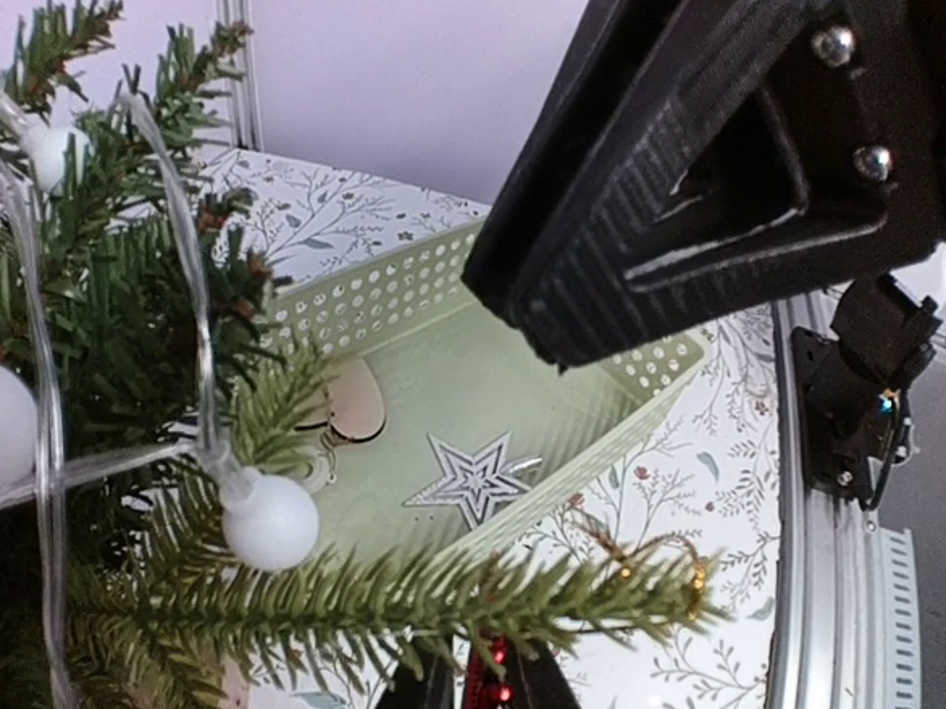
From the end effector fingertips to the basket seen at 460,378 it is 332 mm.
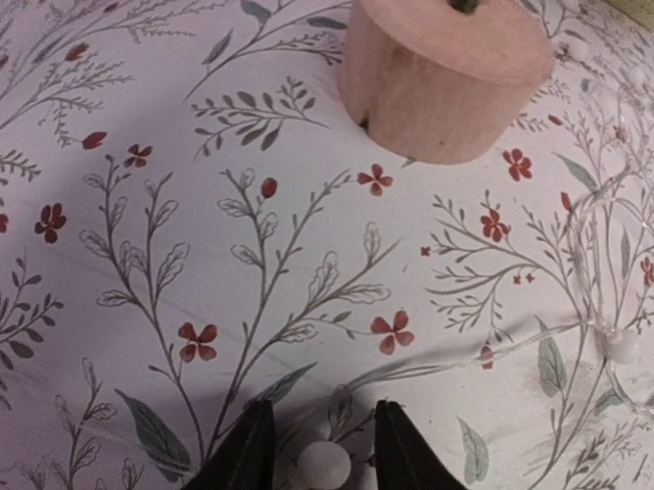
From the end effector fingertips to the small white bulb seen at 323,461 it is 14 mm.
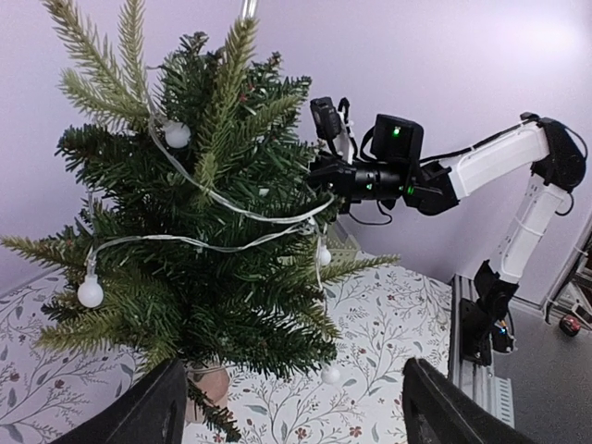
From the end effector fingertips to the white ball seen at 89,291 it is 128 mm.
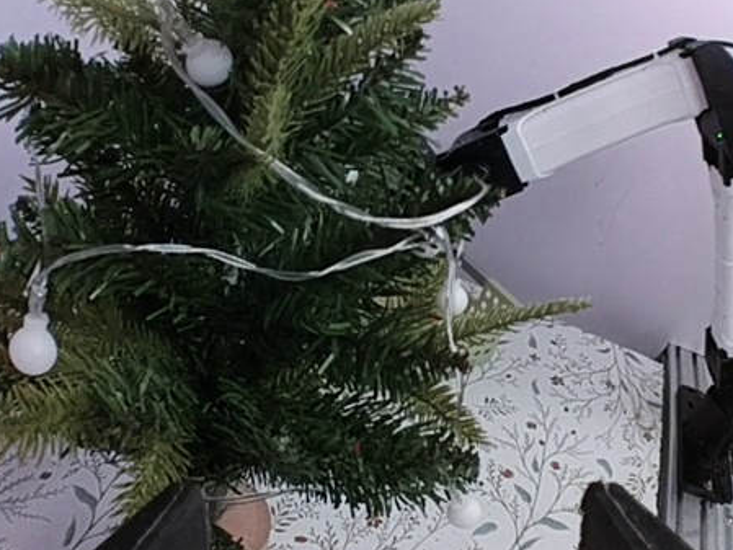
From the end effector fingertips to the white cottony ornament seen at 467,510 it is 379 mm.
